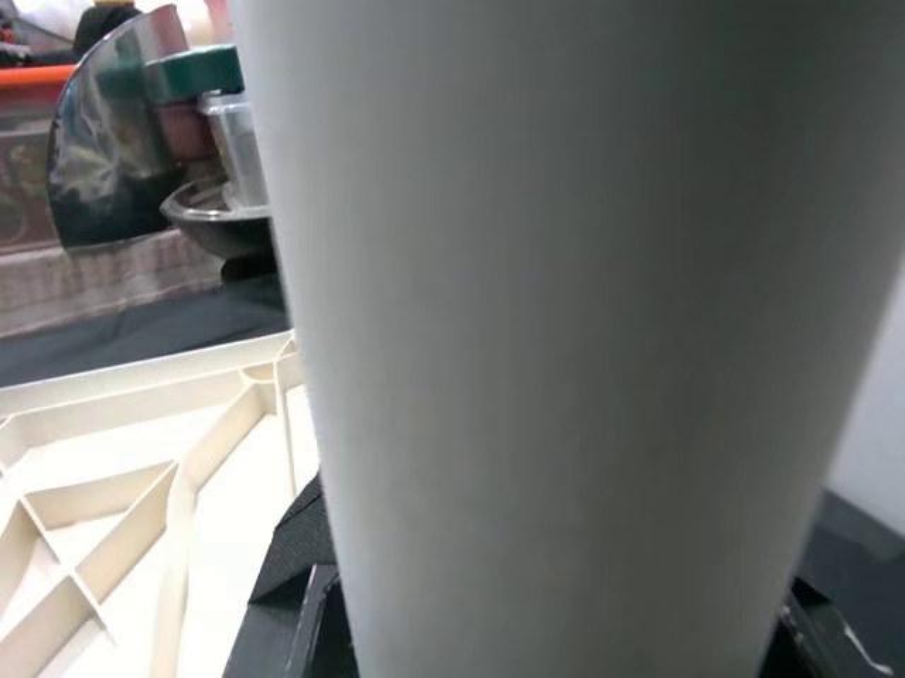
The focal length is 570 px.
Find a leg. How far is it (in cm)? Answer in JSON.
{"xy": [566, 339], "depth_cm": 4.3}
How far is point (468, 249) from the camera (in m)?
0.041
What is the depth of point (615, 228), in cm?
3.9
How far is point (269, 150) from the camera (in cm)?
4.4
